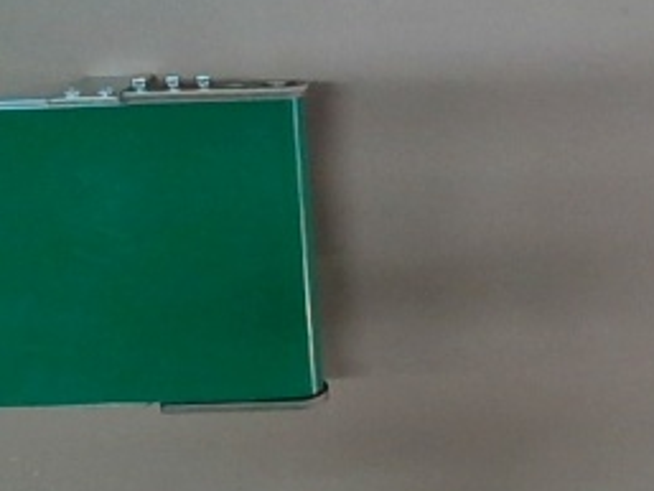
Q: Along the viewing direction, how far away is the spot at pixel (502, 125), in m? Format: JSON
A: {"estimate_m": 0.508}
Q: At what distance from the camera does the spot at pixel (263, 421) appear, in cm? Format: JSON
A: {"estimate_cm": 57.7}
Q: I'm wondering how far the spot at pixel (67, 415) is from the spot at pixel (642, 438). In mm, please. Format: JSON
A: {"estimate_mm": 333}
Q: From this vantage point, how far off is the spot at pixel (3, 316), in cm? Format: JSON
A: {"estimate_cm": 49.2}
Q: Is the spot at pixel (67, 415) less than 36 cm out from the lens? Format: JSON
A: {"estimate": false}
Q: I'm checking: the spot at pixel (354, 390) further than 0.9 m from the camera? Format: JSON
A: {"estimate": false}
